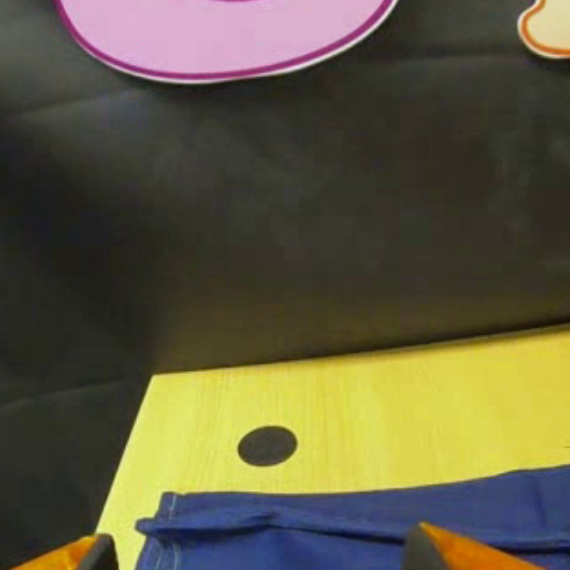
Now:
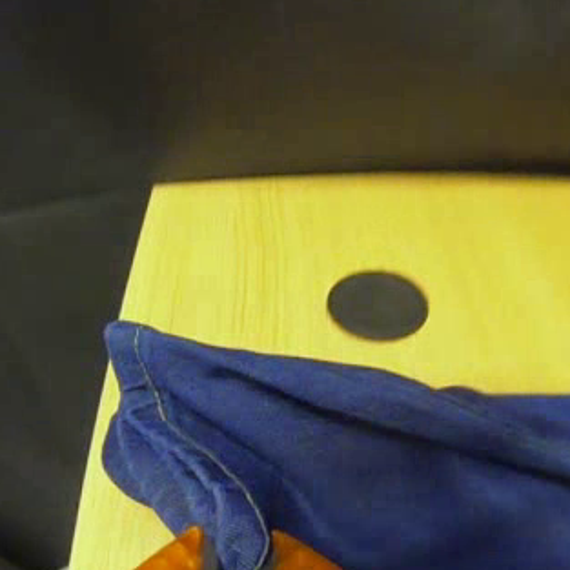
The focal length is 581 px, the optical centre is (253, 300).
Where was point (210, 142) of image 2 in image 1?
[183, 349]
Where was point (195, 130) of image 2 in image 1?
[172, 342]
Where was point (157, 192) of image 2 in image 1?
[154, 379]
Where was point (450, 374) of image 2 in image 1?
[298, 483]
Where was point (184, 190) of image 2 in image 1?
[171, 378]
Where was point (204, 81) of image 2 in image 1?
[165, 315]
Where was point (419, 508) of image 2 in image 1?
[241, 545]
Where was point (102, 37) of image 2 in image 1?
[103, 294]
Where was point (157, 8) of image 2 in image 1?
[129, 278]
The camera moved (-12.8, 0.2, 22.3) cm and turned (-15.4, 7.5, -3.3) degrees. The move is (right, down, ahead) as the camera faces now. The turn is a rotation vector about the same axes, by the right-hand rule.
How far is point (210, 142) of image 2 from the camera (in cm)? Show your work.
Same point in image 1: (183, 349)
Lens distortion: too large to triangulate
Depth ≈ 34.7 cm
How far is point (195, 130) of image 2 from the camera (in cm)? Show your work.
Same point in image 1: (172, 342)
Lens distortion: too large to triangulate
Depth ≈ 33.9 cm
